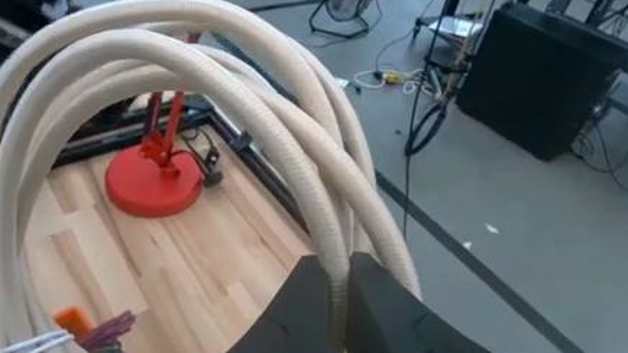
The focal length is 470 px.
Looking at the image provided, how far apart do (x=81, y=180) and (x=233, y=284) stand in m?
0.305

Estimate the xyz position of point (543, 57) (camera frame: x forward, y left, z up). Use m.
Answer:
(2.328, -1.091, 0.568)

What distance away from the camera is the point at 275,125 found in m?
0.095

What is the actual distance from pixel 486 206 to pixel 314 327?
223.5 centimetres

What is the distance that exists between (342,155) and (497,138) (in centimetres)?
268.9

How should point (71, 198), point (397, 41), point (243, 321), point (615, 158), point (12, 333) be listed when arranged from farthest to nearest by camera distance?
point (397, 41), point (615, 158), point (71, 198), point (243, 321), point (12, 333)

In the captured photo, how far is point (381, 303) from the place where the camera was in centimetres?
8.0

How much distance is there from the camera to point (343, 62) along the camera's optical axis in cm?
298.7

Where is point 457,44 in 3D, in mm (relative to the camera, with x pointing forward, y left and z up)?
(3056, -903, 834)

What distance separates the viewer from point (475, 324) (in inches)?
65.67

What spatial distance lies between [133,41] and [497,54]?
2.660m

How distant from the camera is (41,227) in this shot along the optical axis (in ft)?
2.075

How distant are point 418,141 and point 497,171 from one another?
407mm

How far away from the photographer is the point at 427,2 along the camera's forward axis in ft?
12.988

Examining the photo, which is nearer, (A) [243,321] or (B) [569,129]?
(A) [243,321]

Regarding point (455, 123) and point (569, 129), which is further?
point (455, 123)

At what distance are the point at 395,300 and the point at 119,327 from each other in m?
0.435

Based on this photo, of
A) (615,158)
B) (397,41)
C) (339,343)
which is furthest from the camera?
(397,41)

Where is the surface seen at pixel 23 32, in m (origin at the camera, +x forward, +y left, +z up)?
(0.243, 0.155, 0.077)

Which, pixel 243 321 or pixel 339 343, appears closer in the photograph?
pixel 339 343

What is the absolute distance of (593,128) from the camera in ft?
8.819

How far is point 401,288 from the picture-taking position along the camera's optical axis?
8.6 centimetres

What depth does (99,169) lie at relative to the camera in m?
0.737
